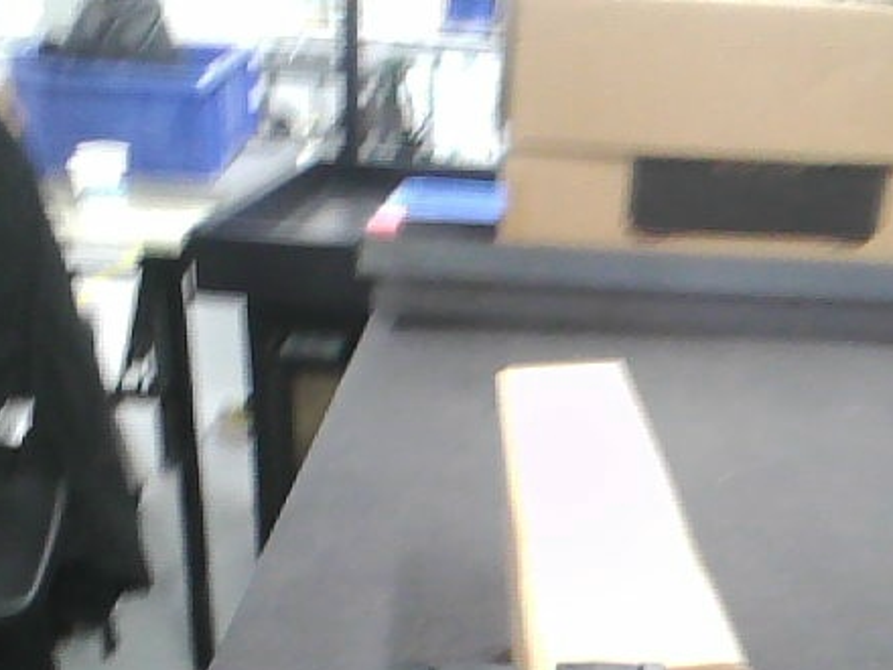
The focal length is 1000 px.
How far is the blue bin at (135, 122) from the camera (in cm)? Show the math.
Actual size ≈ 16.3 cm
Opposite edges: (135, 63), (135, 171)
Size in the image = 171 - 63 = 108 px
Depth = focal length × actual size / size in the image = 1000 × 16.3 / 108 = 150.9 cm
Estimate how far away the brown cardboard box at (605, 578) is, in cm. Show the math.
Actual size ≈ 5.8 cm
Opposite edges: (514, 585), (706, 572)
Size in the image = √((706 - 514)² + (585 - 572)²) = 192 px
Depth = focal length × actual size / size in the image = 1000 × 5.8 / 192 = 30.2 cm
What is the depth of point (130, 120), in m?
1.532
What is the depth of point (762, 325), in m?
0.981
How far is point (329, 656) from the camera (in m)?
0.504
